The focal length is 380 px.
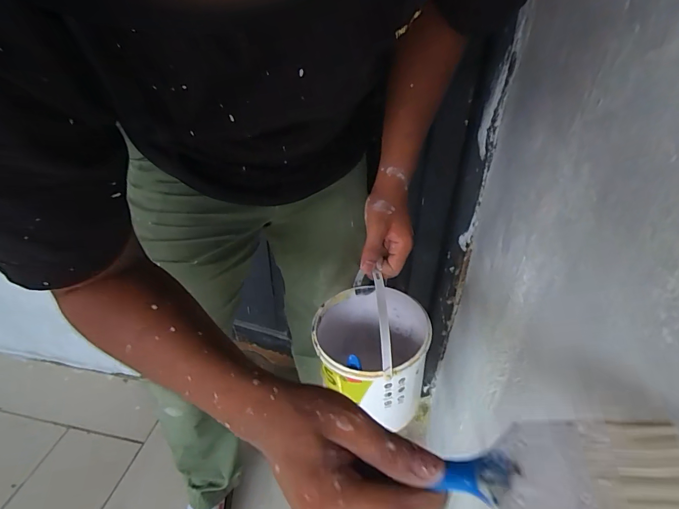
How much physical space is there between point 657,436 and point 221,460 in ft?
2.62

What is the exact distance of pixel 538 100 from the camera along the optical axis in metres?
0.46

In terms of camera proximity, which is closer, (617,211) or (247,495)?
(617,211)

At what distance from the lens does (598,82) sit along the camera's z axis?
1.041ft

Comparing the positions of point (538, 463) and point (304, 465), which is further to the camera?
point (304, 465)

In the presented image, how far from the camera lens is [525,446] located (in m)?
0.19

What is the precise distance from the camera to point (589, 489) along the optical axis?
0.16 m

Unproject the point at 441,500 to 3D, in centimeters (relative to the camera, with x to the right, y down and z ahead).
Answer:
(5.5, 13.3, 20.3)

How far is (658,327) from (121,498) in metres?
1.11

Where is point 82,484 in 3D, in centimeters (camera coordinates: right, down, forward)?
(-63.7, 57.1, 93.3)

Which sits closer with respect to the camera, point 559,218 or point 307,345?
point 559,218

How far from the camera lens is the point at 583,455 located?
0.17m

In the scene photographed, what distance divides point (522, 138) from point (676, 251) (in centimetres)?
34.6

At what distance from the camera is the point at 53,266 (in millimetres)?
271

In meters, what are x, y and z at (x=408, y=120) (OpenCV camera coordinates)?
(0.083, -0.162, 0.454)

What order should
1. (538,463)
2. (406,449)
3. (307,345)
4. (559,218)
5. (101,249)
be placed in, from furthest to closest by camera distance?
(307,345), (559,218), (101,249), (406,449), (538,463)

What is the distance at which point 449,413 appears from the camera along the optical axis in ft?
2.45

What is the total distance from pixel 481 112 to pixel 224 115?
47.3 cm

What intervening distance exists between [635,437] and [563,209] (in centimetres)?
23.1

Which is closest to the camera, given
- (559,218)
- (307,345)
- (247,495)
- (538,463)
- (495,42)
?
(538,463)

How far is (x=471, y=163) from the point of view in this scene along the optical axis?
664 millimetres

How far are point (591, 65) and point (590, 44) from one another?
2.4cm

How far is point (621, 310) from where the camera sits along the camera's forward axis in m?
0.24
